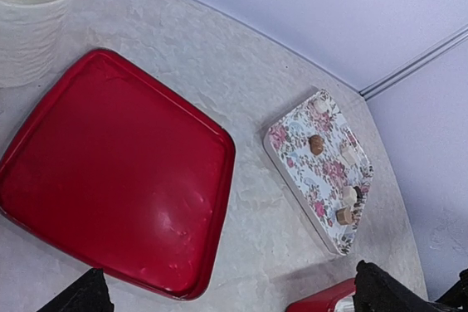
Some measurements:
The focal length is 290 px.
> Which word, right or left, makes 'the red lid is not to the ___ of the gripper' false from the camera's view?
left
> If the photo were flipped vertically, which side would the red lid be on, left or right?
left
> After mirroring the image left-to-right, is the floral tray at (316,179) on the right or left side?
left
